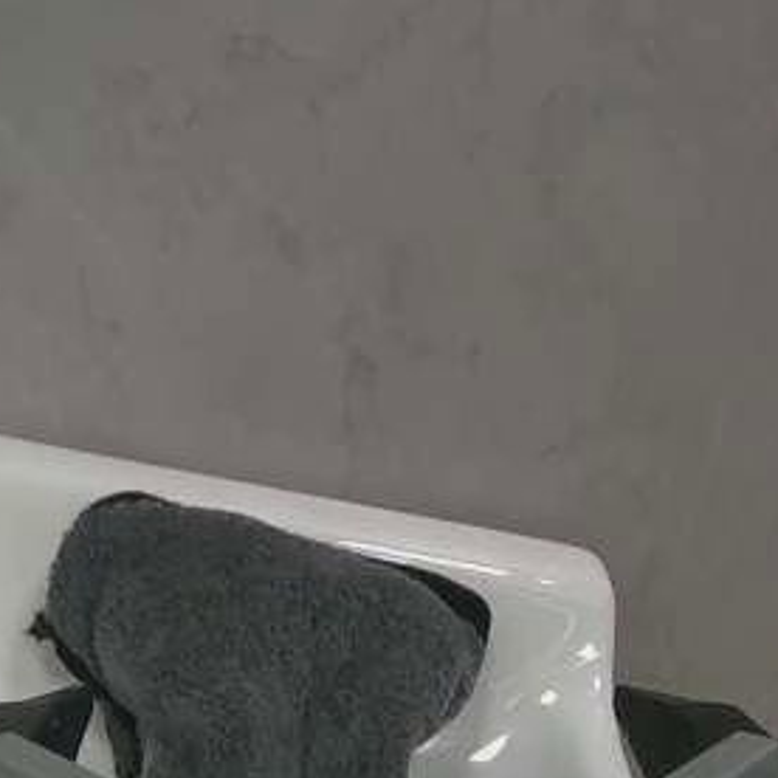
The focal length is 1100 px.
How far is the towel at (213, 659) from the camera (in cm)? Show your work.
True span ≈ 9.6 cm
Edges: (42, 604), (439, 732)
Apparent span = √((439 − 42)² + (732 − 604)²) = 417 px
Distance from the camera = focal length × true span / apparent span = 1100 × 9.6 / 417 = 25.3 cm
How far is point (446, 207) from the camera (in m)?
0.281
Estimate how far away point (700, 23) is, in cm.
26.6
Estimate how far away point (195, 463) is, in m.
0.305
